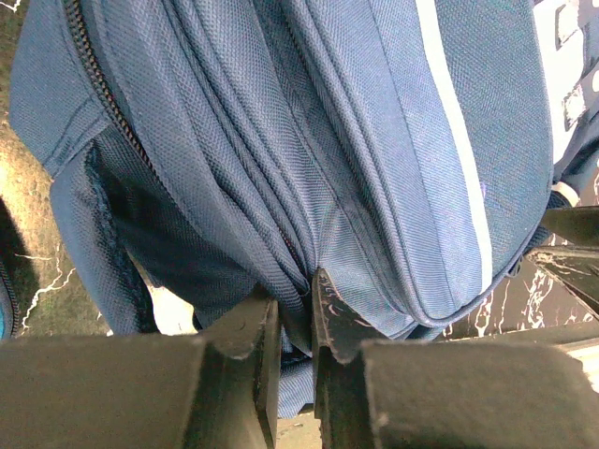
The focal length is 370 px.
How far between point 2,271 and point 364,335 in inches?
7.32

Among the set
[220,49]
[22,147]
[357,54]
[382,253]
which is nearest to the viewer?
[220,49]

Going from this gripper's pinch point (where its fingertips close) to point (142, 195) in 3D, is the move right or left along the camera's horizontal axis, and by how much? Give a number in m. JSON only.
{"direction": "left", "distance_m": 0.051}

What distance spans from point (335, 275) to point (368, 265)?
0.056 ft

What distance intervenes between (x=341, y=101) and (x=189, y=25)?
0.165 feet

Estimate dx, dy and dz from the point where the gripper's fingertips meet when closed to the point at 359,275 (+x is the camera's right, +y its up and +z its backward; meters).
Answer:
(0.027, -0.001, -0.010)

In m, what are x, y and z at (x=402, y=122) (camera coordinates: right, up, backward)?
(0.039, 0.040, -0.138)

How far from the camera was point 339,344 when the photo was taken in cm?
7.2

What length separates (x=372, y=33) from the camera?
12.1 centimetres

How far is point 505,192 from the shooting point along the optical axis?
0.604 feet

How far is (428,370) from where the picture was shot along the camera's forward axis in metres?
0.033

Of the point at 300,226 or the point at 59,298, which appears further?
the point at 59,298

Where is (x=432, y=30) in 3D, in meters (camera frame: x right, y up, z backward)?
(0.050, 0.076, -0.138)

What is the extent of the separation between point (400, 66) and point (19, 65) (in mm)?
123

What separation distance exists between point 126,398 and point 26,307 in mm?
215

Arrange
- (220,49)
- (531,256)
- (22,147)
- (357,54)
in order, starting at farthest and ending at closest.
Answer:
1. (531,256)
2. (22,147)
3. (357,54)
4. (220,49)

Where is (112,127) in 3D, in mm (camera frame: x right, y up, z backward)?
(-54, 29, -104)

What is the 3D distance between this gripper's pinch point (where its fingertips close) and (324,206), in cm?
3.3

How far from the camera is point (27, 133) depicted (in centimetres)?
11.6

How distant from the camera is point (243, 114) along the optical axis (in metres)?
0.104

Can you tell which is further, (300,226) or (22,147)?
(22,147)

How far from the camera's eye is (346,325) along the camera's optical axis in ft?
0.279

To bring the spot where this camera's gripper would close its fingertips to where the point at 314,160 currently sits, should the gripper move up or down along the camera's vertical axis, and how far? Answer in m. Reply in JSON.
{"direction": "up", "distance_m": 0.043}

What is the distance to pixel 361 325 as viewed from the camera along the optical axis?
8.6 cm

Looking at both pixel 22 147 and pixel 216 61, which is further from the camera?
pixel 22 147

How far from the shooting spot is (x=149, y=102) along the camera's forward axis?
3.67 inches

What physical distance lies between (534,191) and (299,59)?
156 millimetres
